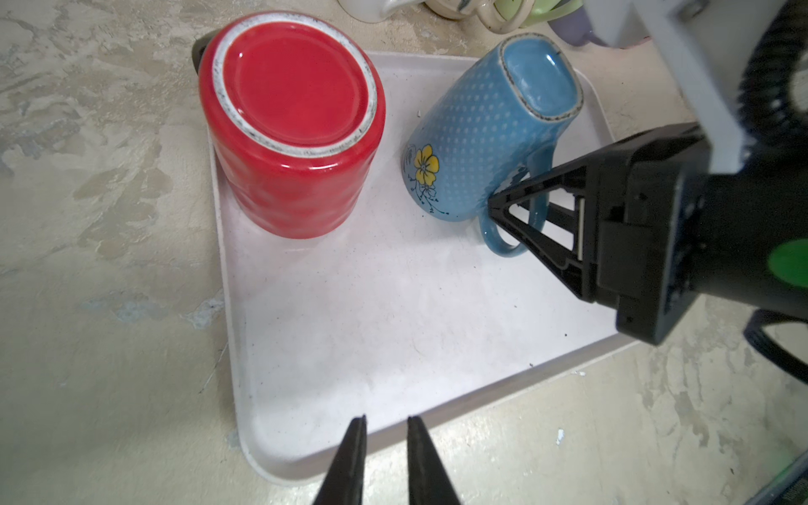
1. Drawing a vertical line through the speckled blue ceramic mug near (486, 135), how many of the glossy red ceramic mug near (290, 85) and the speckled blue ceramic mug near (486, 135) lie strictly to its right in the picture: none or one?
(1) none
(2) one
1
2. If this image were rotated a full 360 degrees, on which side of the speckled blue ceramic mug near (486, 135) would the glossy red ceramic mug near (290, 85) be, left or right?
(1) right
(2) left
2
